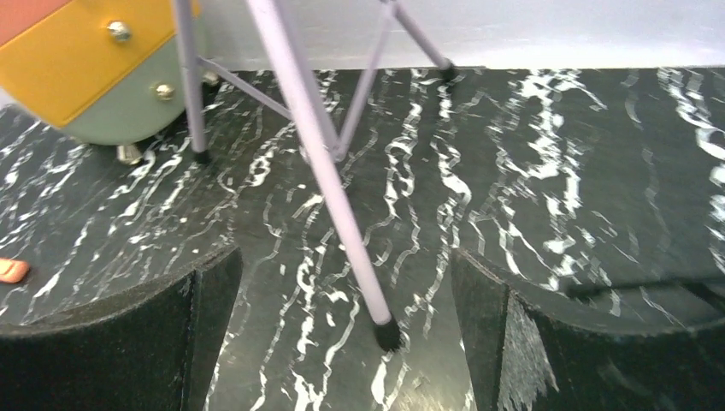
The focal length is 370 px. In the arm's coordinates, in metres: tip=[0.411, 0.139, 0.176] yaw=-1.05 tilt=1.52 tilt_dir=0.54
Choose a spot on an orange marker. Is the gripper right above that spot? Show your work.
Orange marker: pixel (14, 269)
Going straight down, the gripper lands at: (400, 359)
Gap right in the picture ≈ -0.407 m
Gap up in the picture ≈ 0.114 m
Picture right, in the arm's axes = (cos(yaw), sin(yaw)) = (cos(-1.05), sin(-1.05)) = (0.498, -0.867)
Picture up, in the arm's axes = (-sin(yaw), cos(yaw)) = (0.867, 0.498)
Move = gap right × picture right + gap up × picture up = -0.407 × (0.498, -0.867) + 0.114 × (0.867, 0.498) = (-0.104, 0.410) m
Goal = tip + move = (0.411, 0.139) + (-0.104, 0.410) = (0.307, 0.549) m
Length of the move = √((-0.104)² + 0.410²) = 0.423 m
Lined up (within 0.02 m)? 0.423 ≥ 0.02, so no
